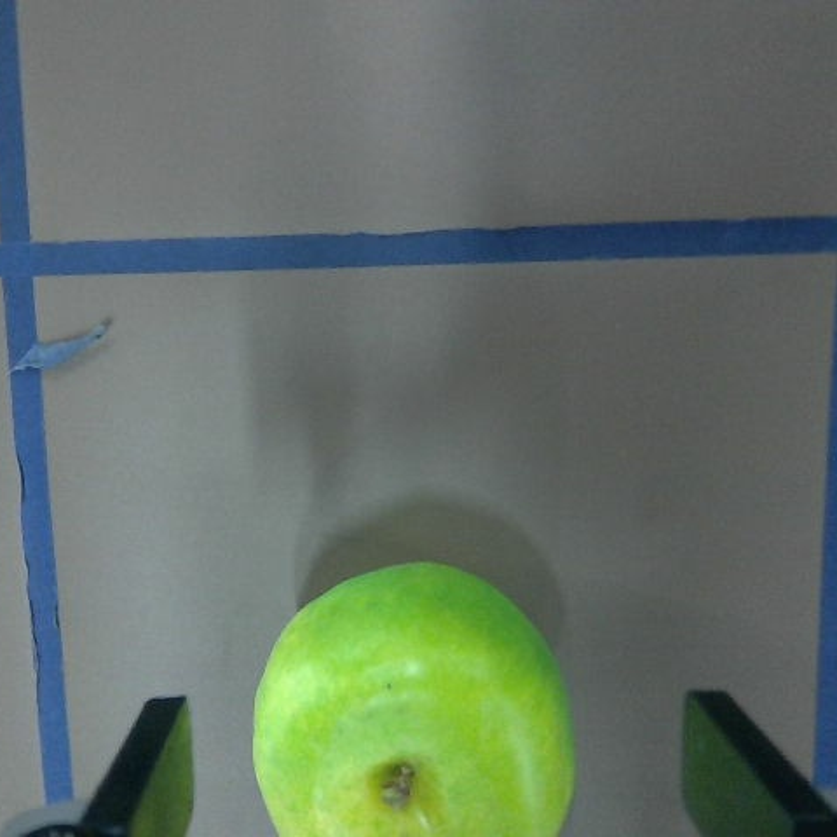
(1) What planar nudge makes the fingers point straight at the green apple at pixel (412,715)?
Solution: 0.3cm left / 1.4cm down
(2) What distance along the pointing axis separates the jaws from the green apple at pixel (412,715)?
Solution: Approx. 2.5cm
